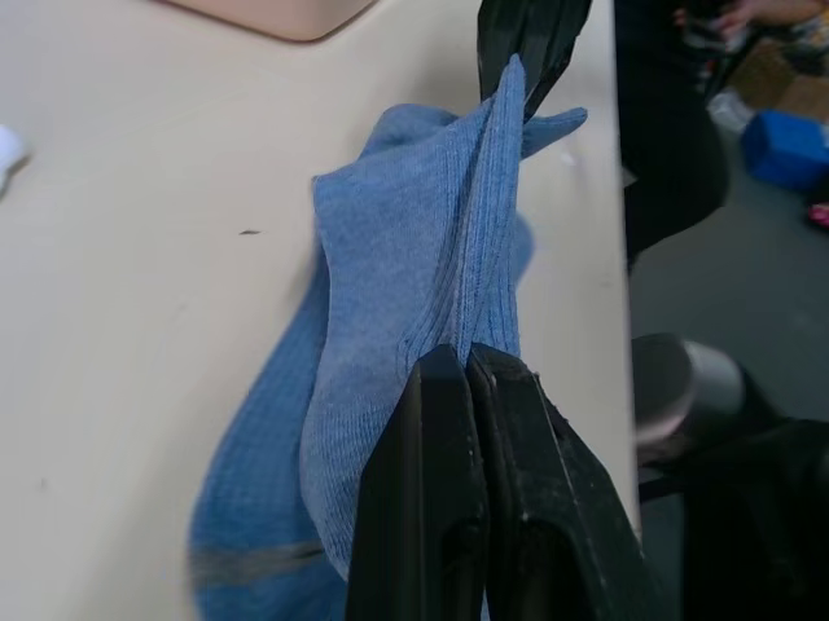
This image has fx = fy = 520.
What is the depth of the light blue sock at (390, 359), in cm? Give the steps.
Physical span ≈ 12.6 cm
Endpoints: (332, 562), (459, 119)
Span in pixels = √((459 − 332)² + (562 − 119)²) = 461 px
Distance = focal length × physical span ÷ span in pixels = 520 × 12.6 ÷ 461 = 14.2 cm
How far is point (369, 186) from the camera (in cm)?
17.8
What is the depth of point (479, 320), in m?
0.10
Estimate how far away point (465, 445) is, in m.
0.07
